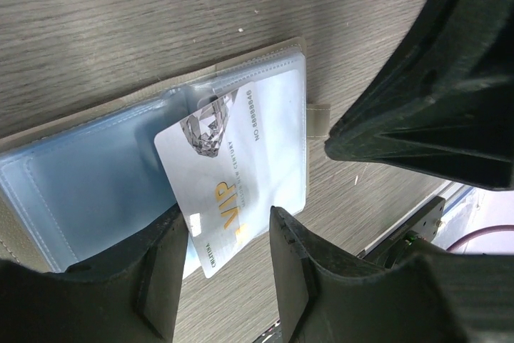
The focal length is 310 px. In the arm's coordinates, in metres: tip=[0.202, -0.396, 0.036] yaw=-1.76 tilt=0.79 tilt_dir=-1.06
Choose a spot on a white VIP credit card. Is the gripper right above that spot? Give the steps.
White VIP credit card: at (213, 146)
Going straight down, the gripper lands at: (225, 209)
Gap right in the image: about -0.005 m
Gap up in the image: about 0.033 m
Image right, in the arm's axes = (cos(yaw), sin(yaw)) = (cos(-1.76), sin(-1.76)) = (-0.188, -0.982)
Image up, in the arm's axes = (-sin(yaw), cos(yaw)) = (0.982, -0.188)
Move = gap right * image right + gap up * image up = -0.005 * (-0.188, -0.982) + 0.033 * (0.982, -0.188) = (0.033, -0.001) m
Goal = tip + move = (0.202, -0.396) + (0.033, -0.001) = (0.235, -0.397) m
Distance to move = sqrt(0.033^2 + (-0.001)^2) = 0.033 m
Lined up (within 0.02 m)? 0.033 >= 0.02, so no
